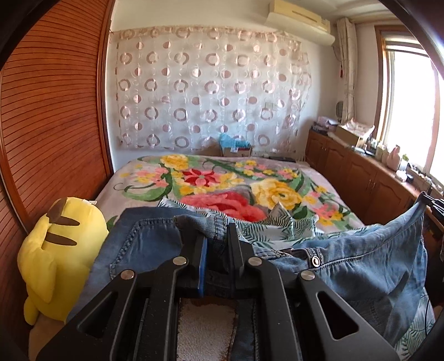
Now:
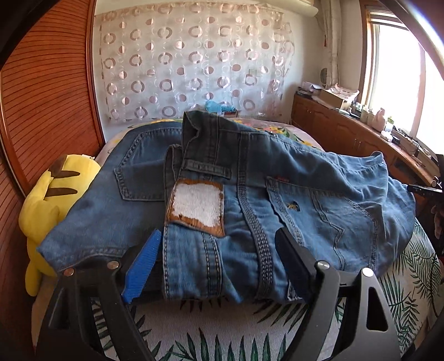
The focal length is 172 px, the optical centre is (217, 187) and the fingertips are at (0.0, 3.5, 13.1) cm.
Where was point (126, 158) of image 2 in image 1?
[123, 251]
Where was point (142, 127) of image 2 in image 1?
[141, 210]
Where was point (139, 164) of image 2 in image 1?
[136, 264]
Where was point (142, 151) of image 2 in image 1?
[141, 245]
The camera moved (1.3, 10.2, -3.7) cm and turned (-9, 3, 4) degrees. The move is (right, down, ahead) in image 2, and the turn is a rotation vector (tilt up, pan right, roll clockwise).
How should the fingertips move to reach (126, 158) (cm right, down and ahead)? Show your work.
In image 1: (123, 251)
Lens distortion: too large to triangulate
Depth: about 20.7 cm
Right of the camera: about -12.3 cm
Down from the camera: about -3.9 cm
From the fingertips = (right, down, depth) - fingertips = (-12.3, -3.9, 20.7) - (0.0, 3.5, 13.1) = (-12.3, -7.4, 7.6) cm
Would closing now pinch that exact spot? no
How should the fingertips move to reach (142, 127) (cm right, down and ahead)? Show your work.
In image 1: (141, 210)
Lens distortion: too large to triangulate
Depth: about 24.4 cm
Right of the camera: about -12.0 cm
Down from the camera: about -9.5 cm
From the fingertips = (right, down, depth) - fingertips = (-12.0, -9.5, 24.4) - (0.0, 3.5, 13.1) = (-12.0, -13.0, 11.3) cm
Would closing now pinch that exact spot? no
